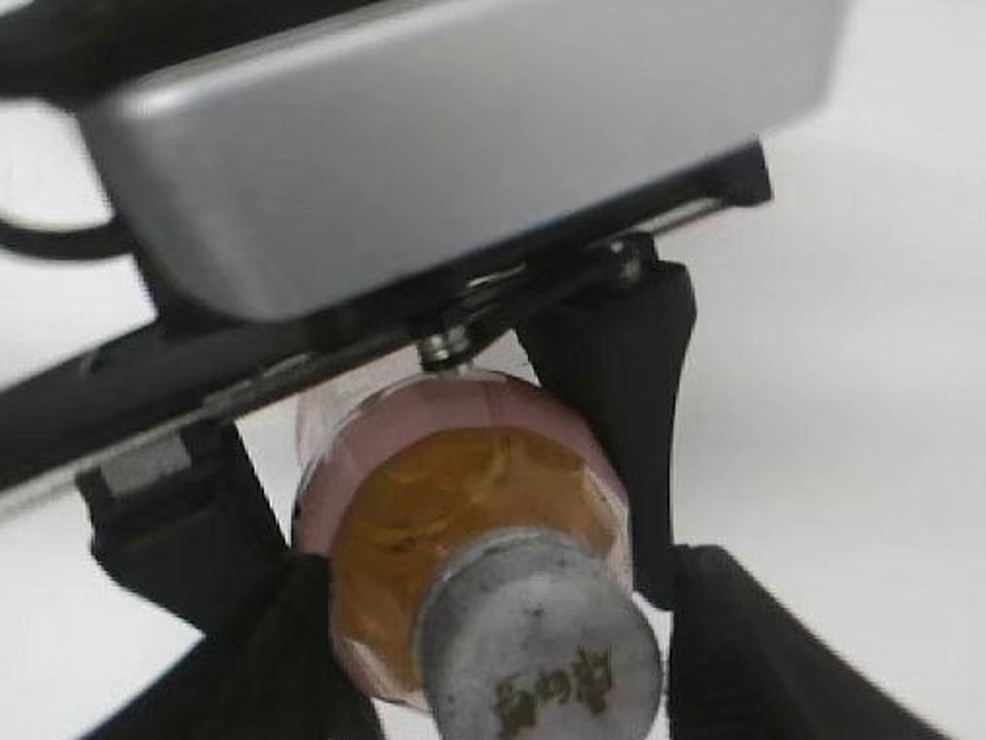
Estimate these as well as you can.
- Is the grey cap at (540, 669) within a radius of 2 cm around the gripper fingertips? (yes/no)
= Yes.
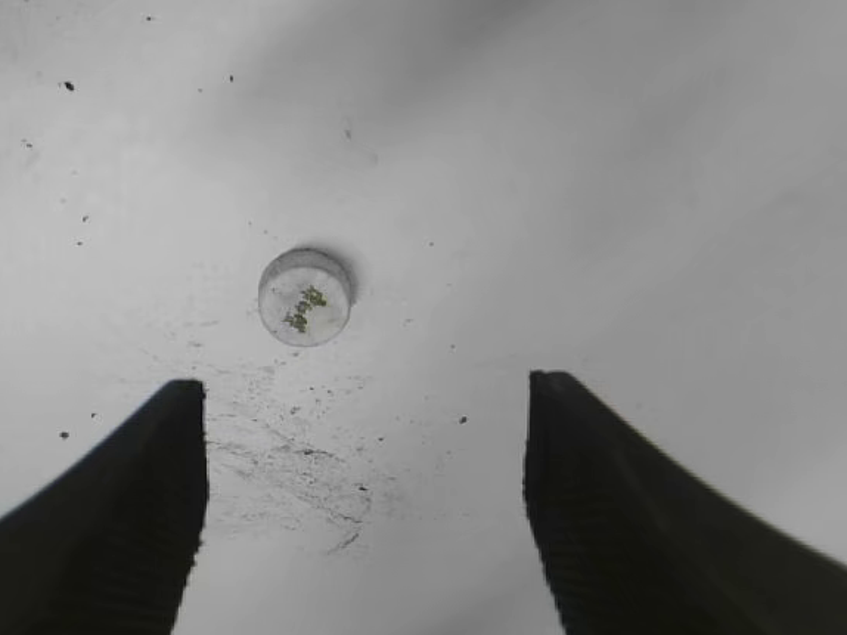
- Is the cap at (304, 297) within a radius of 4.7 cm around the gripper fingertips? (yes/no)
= No.
